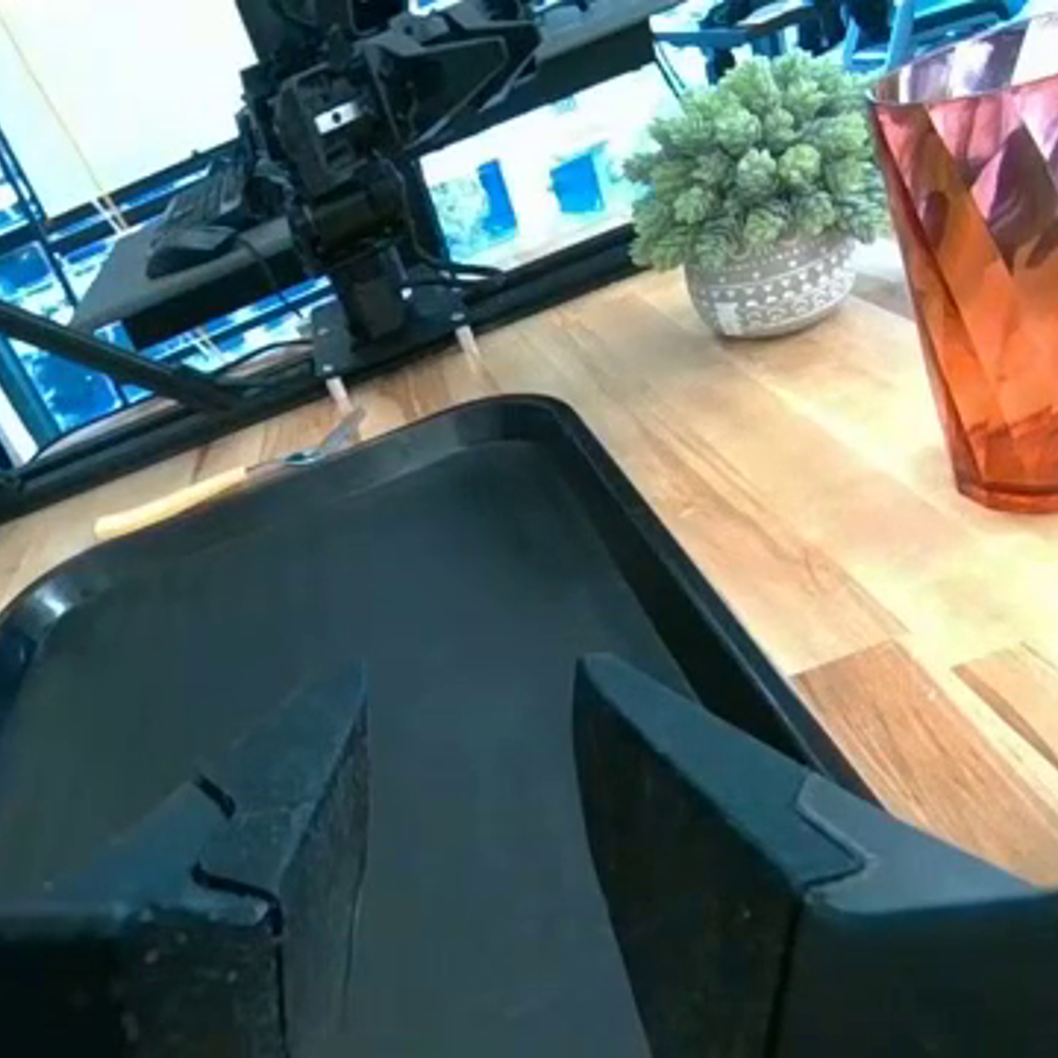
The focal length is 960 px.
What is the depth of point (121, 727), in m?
0.454
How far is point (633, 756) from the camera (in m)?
0.086
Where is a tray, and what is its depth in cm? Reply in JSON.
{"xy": [454, 559], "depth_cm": 47.3}
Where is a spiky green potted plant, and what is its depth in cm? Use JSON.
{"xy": [762, 207], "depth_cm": 49.5}
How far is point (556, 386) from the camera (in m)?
0.612
